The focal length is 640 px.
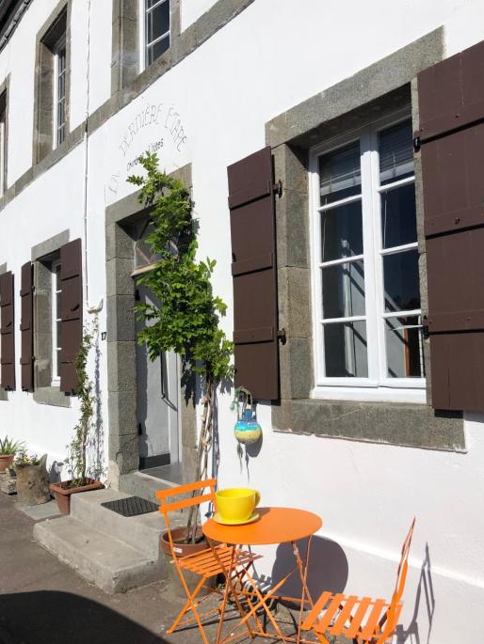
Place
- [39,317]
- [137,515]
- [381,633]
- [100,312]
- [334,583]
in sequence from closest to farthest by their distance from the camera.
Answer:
[381,633] → [334,583] → [137,515] → [100,312] → [39,317]

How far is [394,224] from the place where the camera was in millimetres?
3437

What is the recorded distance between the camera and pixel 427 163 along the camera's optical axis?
2.99m

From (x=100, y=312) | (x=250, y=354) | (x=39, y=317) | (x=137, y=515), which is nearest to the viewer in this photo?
(x=250, y=354)

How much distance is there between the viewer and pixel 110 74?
6.12m

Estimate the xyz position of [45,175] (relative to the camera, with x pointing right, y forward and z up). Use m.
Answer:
(-2.37, 7.69, 1.78)

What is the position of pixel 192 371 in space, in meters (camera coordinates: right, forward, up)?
(-0.34, 4.42, -0.35)

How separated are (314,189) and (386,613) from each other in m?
2.39

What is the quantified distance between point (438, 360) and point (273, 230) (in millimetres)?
1410

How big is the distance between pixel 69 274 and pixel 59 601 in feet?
11.8

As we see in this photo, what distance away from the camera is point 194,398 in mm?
4696

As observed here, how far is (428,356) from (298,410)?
985 millimetres

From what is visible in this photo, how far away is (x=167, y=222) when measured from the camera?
15.3 ft

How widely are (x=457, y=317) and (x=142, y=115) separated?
147 inches

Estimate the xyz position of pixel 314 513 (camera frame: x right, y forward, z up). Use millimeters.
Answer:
(396, 3499, -1054)

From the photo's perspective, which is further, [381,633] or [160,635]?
[160,635]

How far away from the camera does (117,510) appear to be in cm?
502

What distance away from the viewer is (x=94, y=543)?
15.5 ft

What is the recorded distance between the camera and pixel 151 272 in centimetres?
461

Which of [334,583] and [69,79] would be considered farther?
[69,79]

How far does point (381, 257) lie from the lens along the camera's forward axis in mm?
3461

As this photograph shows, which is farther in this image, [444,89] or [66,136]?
[66,136]

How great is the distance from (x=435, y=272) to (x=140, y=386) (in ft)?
12.1
